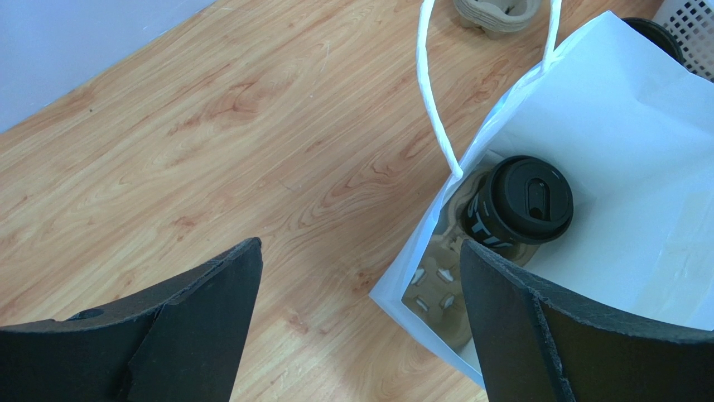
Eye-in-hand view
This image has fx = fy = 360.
Guess how far the brown pulp carrier at (x=435, y=281) is from the lens.
43.1 cm.
When you look at this picture and think about how far things are from the camera, which would you say is nearer, the bag at (x=637, y=143) or the black lidded coffee cup at (x=521, y=203)?
The bag.
Does point (x=23, y=53) appear closer to the camera than point (x=513, y=360) in this picture? (Y/N)
N.
Could you work out the distance between the black lidded coffee cup at (x=521, y=203) and the brown pulp carrier at (x=435, y=281)?
14.8 cm.
How far off is point (x=209, y=216) from whoever took this picture?
44.0 cm.
Camera-to-point (x=184, y=204) range?
44.3 cm.
